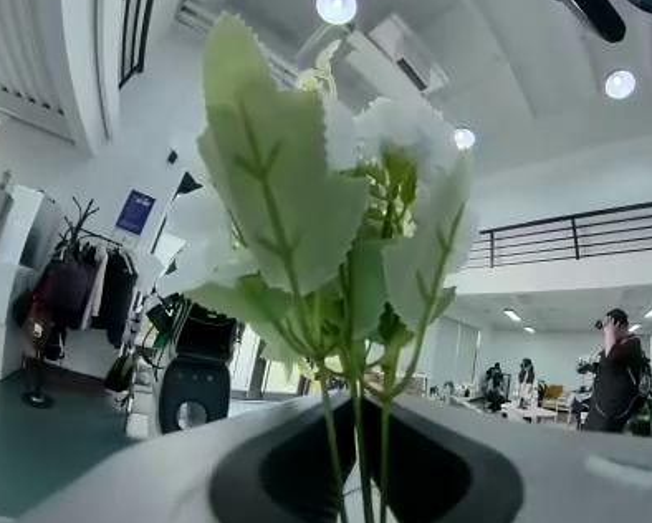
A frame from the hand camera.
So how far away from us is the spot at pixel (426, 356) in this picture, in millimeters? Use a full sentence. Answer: Relative to the camera, the spot at pixel (426, 356) sits at a depth of 5097 mm.
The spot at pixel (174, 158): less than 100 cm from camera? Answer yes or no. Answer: No
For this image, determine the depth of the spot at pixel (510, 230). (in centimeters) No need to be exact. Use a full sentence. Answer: From where the picture was taken, the spot at pixel (510, 230) is about 383 cm away.
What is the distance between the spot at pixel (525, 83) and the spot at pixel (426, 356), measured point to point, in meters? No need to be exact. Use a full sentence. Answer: The distance from the spot at pixel (525, 83) to the spot at pixel (426, 356) is 5.96 m.
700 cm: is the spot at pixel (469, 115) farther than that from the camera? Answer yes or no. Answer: No
